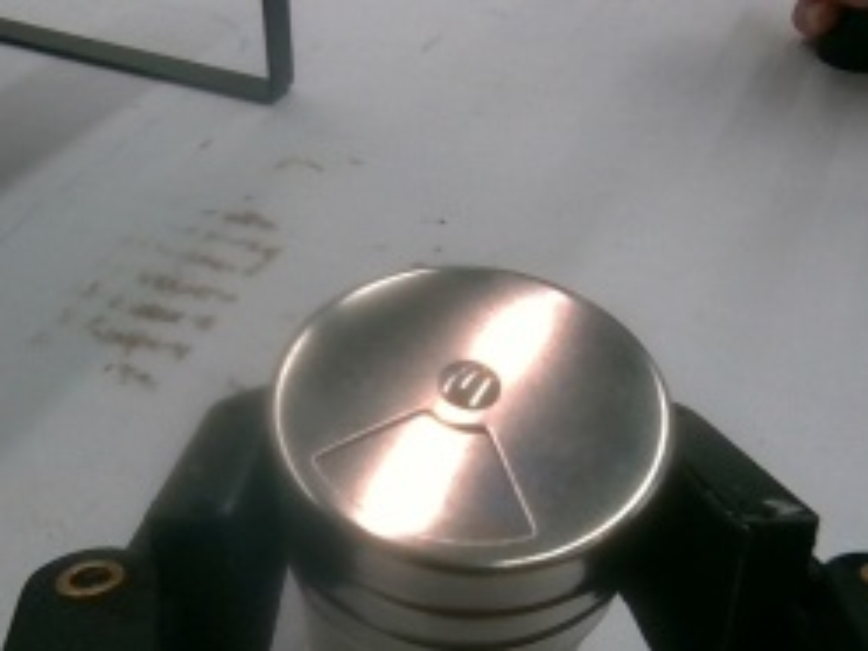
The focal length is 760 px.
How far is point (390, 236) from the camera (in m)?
0.22
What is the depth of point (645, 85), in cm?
27.5
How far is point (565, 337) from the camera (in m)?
0.07
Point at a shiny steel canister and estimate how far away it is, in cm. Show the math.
Position in the image: (470, 404)
Endpoints: (277, 455), (606, 595)
Apparent size = √((606 - 277)² + (595 - 455)²) = 358 px
Real size ≈ 2.9 cm
Distance = focal length · real size / apparent size = 760 · 2.9 / 358 = 6.2 cm
